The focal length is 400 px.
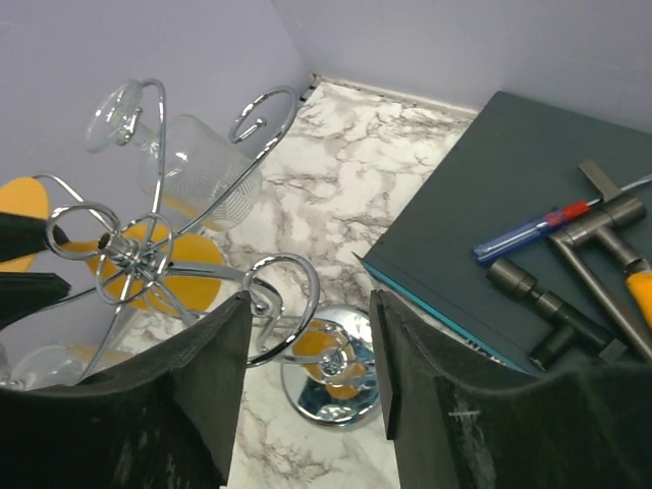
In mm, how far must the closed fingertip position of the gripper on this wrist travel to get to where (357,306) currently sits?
364

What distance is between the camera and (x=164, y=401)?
2.65 inches

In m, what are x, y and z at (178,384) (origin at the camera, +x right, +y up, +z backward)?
(-0.028, -0.026, -0.074)

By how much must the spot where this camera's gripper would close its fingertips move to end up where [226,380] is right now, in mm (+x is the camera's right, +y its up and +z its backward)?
(-21, -15, 45)

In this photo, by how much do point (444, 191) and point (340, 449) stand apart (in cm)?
32.3

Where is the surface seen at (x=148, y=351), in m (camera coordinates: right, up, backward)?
(-0.042, -0.024, -0.092)

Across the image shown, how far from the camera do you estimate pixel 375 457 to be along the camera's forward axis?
42.7cm

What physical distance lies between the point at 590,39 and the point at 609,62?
1.27 inches

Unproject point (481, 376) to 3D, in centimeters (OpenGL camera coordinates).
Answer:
(2.7, -2.3, -7.1)

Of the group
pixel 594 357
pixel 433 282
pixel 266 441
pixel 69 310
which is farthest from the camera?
pixel 69 310

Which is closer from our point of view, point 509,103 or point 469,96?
point 509,103

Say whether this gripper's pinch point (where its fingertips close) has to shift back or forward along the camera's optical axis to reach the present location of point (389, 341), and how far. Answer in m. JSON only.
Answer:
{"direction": "back", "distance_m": 0.045}

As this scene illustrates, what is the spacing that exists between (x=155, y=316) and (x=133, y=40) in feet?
1.321

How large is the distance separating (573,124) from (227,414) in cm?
50.2

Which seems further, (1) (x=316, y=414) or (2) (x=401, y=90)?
(2) (x=401, y=90)

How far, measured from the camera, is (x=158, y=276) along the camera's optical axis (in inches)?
8.86

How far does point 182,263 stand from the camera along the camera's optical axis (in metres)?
0.238

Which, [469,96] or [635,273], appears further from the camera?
[469,96]

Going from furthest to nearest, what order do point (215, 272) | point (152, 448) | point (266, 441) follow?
point (266, 441) > point (215, 272) > point (152, 448)

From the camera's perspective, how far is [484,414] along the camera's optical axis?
4.7cm

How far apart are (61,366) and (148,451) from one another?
202 millimetres

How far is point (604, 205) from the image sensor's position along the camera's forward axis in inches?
15.12

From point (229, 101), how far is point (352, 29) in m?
0.231

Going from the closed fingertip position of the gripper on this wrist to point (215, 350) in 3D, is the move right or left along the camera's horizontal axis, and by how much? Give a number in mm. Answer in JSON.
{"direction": "left", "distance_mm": 22}

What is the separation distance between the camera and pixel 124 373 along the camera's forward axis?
0.078 metres

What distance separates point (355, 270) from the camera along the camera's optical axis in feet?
1.749

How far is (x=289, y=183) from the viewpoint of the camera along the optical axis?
64.5cm
